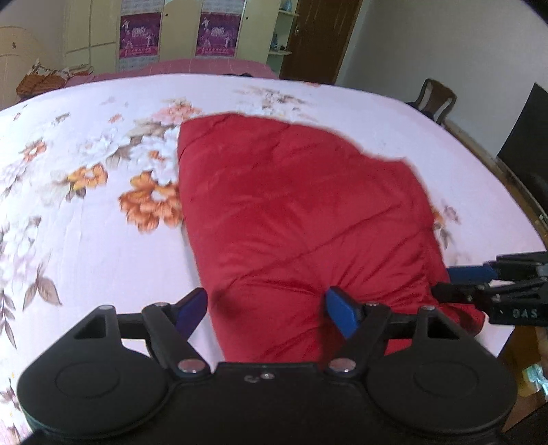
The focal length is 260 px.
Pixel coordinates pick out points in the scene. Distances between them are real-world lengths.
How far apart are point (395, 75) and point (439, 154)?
2.360 meters

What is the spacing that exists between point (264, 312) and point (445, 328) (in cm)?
9.5

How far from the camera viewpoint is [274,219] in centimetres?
17.4

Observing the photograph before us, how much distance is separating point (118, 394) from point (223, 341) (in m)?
0.101

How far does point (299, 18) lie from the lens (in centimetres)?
216.6

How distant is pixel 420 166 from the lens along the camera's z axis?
463 millimetres

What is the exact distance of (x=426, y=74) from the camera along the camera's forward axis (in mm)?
1772

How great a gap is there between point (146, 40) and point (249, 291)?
2.533 m

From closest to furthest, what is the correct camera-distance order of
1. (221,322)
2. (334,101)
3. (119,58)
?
(221,322) → (334,101) → (119,58)

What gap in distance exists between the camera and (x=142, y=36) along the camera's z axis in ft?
5.078

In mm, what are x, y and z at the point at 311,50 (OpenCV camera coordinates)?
(508, -2251, 2547)

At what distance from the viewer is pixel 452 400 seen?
3.8 centimetres

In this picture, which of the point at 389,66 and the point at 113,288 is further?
the point at 389,66

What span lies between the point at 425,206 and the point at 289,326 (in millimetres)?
172

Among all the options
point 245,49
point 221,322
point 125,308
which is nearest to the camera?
point 221,322

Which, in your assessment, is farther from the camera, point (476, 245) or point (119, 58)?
point (119, 58)

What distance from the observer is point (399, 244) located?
0.557 ft

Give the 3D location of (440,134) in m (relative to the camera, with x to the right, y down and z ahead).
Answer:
(0.612, -0.354, 0.718)

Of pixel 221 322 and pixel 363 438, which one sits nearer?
pixel 363 438

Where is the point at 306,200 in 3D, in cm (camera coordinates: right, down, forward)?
(2.7, -2.4, 18.5)

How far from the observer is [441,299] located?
17.2cm

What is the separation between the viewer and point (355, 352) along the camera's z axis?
6.7cm

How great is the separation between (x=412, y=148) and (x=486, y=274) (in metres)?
0.452
